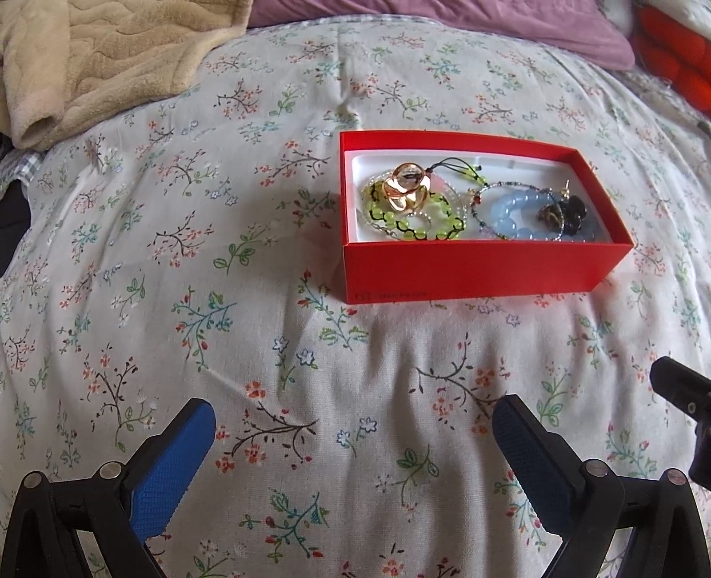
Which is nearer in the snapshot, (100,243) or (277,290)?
(277,290)

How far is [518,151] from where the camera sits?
196 mm

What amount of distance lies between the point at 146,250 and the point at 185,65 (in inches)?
11.16

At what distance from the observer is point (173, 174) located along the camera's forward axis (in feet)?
0.841

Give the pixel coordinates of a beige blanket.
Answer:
(102, 58)

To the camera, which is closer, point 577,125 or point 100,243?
point 100,243

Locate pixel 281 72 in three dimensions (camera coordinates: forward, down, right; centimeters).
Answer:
(29.8, -25.6, -8.5)

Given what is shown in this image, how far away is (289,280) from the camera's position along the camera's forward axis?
7.65 inches

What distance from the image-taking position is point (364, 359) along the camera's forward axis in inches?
6.89

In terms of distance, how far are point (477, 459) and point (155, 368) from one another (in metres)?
0.192

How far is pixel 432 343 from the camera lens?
177 millimetres

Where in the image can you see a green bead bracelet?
(400, 224)

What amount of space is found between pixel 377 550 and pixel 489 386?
0.105 meters

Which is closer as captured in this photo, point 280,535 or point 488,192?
point 280,535

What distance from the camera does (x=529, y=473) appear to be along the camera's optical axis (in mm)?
75

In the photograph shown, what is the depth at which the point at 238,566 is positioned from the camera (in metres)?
0.115

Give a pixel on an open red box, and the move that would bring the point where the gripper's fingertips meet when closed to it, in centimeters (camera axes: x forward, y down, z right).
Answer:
[480, 271], offset (3.6, -5.0, 6.7)

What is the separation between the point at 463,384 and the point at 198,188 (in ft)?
0.818

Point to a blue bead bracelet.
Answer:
(506, 220)

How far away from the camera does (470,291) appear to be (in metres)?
0.185

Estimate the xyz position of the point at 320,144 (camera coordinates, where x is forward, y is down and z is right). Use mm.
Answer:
(256, -132, -31)
